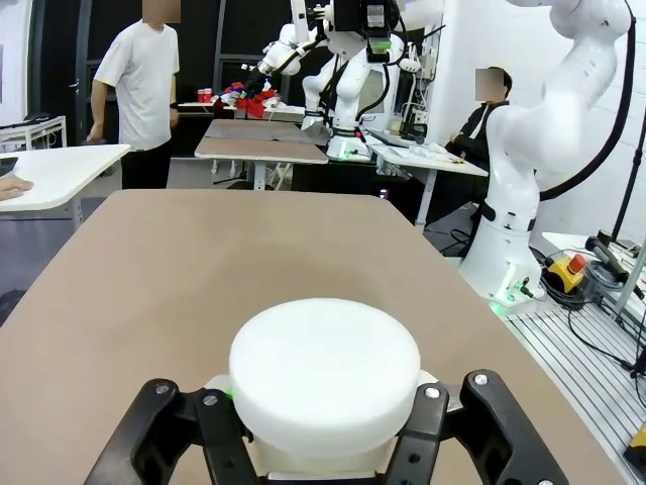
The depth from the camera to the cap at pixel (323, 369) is 9cm.
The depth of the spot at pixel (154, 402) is 10cm.
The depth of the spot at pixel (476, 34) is 324cm.
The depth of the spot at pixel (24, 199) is 61cm.
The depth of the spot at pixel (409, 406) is 9cm.
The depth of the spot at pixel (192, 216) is 59cm.
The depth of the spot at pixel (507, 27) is 272cm.
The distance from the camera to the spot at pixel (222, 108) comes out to 325cm.
